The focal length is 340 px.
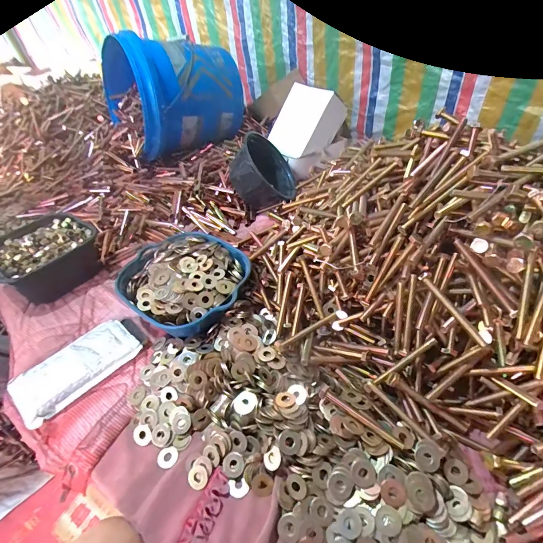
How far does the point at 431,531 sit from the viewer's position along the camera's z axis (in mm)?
338

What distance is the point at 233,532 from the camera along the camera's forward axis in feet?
1.154

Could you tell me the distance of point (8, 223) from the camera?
0.758 m

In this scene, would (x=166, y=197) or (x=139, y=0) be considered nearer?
(x=166, y=197)

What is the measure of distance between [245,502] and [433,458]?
0.209 metres

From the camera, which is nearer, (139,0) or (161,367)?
(161,367)

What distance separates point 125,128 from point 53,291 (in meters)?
0.454

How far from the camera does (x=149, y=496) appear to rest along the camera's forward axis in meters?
0.388

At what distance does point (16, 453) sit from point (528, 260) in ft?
3.731

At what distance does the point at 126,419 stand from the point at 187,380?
9.7 centimetres

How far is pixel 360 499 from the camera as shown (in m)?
0.347

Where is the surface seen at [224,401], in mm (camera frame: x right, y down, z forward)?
(-61, 169, 437)

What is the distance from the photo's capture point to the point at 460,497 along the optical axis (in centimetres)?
34.5

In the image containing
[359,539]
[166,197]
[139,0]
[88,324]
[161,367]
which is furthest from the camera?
[139,0]

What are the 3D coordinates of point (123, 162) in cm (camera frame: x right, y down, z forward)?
(-37.4, -27.5, 85.0)

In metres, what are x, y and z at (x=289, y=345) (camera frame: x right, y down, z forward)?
(0.026, 0.103, 0.469)

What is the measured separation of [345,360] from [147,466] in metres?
0.282

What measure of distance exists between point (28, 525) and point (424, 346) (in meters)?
0.941

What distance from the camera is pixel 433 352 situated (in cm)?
43.3

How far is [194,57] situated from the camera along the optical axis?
0.779m

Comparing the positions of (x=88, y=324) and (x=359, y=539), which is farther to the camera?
(x=88, y=324)

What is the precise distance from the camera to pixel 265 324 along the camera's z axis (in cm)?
51.1

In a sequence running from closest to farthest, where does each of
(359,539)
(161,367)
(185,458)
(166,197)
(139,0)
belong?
(359,539)
(185,458)
(161,367)
(166,197)
(139,0)
